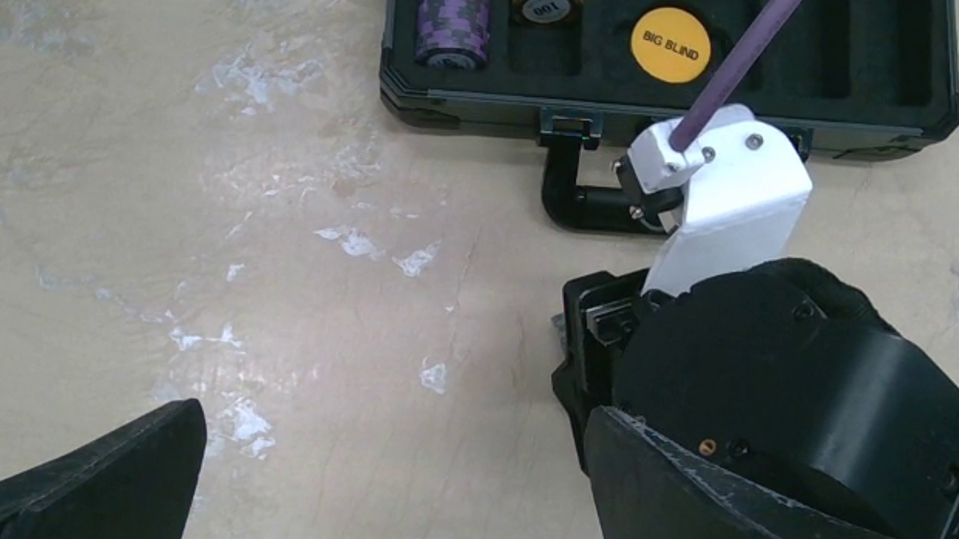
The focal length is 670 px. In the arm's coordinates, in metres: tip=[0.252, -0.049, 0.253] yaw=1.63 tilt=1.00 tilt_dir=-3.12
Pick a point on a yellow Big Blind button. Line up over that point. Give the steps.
Yellow Big Blind button: at (670, 39)
Spot straight below the gripper: (386, 415)
Gap right in the picture ≈ 0.164 m
Gap up in the picture ≈ 0.219 m
Picture right, in the arm's axes = (cos(yaw), sin(yaw)) = (cos(1.63), sin(1.63)) = (-0.059, 0.998)
Picture up, in the arm's axes = (-sin(yaw), cos(yaw)) = (-0.998, -0.059)
Move = gap right × picture right + gap up × picture up = 0.164 × (-0.059, 0.998) + 0.219 × (-0.998, -0.059) = (-0.228, 0.151) m
Target = tip + move = (0.252, -0.049) + (-0.228, 0.151) = (0.024, 0.102) m
Length of the move = √((-0.228)² + 0.151²) = 0.273 m
Lined up before moving (within 0.02 m)? 0.273 ≥ 0.02, so no
